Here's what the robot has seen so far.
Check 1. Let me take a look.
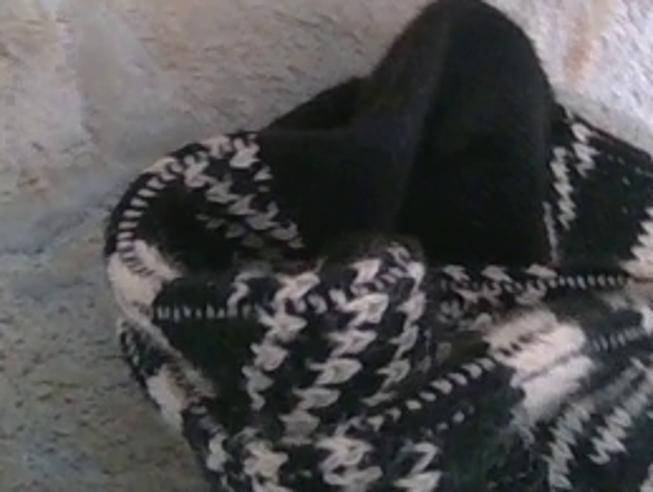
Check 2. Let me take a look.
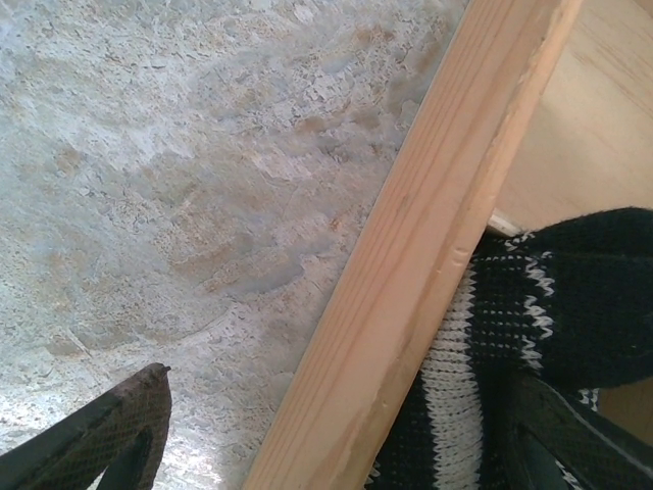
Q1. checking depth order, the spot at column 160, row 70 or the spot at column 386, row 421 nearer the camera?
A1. The spot at column 386, row 421

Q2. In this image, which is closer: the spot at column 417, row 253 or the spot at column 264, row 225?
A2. The spot at column 417, row 253

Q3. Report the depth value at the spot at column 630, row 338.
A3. 2.9 inches

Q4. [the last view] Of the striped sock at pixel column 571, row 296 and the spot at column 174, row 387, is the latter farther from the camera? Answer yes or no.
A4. Yes

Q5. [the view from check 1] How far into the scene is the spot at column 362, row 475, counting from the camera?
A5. 2.9 inches

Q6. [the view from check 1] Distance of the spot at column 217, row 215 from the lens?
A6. 3.8 inches

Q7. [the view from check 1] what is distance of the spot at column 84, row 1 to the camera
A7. 3.8 inches

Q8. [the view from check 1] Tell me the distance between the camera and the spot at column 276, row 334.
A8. 3.0 inches

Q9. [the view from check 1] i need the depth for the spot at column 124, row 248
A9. 3.5 inches

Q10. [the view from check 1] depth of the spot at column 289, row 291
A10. 3.0 inches

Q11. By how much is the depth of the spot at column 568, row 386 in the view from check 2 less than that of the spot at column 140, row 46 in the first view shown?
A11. 0.9 inches

